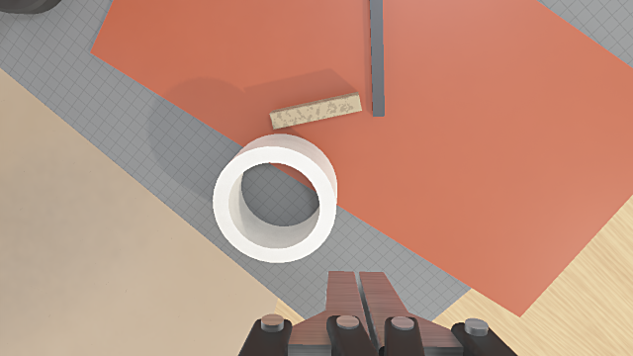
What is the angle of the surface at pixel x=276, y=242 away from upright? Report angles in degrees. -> 0
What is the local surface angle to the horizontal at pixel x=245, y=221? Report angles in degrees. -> 90
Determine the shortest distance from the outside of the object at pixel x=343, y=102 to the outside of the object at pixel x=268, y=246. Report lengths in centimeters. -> 0.8
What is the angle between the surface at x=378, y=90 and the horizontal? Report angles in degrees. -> 1
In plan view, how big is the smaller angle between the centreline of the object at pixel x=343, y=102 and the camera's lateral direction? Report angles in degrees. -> 13
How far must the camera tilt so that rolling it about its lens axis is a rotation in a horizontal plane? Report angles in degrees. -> 18
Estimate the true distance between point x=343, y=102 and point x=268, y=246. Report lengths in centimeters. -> 13.7
